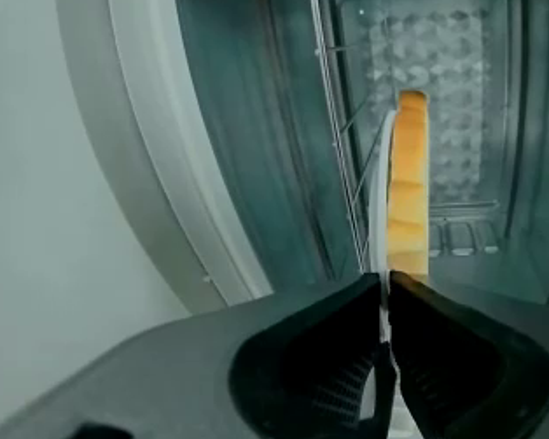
The surface at [177, 28] sits 8.7 cm from the camera.
Looking through the camera, the surface at [166, 86] is about 9.6 cm away.
The real-world distance between the surface at [166, 86] and the surface at [163, 14] is approximately 2.6 cm.
From the viewpoint of this photo, the surface at [163, 14] is 8.2 cm away.
Of the two, the surface at [507, 333] and the surface at [389, 287], the farther is the surface at [389, 287].
Of the surface at [172, 151] and the surface at [457, 298], the one farther from the camera is the surface at [172, 151].
The surface at [172, 151] lies at a distance from the surface at [457, 298] of about 11.7 cm.
